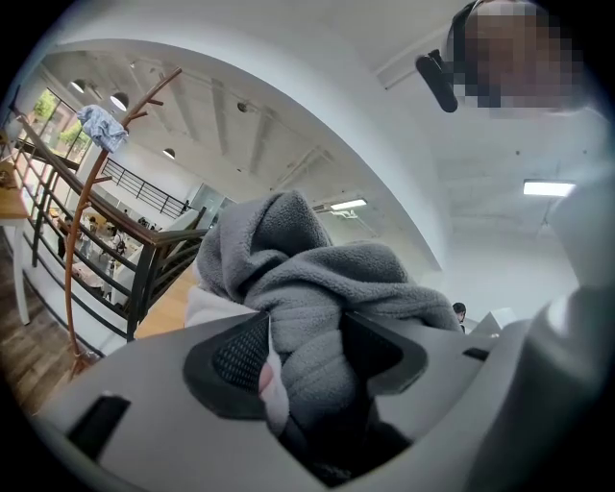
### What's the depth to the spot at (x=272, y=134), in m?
2.833 metres

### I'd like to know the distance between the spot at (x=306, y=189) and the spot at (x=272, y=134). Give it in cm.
215.8 centimetres

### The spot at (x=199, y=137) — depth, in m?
4.056 metres

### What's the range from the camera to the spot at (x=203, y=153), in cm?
466.7 centimetres

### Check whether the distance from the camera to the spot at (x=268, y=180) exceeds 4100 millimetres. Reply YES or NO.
YES

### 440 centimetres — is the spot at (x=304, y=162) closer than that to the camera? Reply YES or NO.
YES

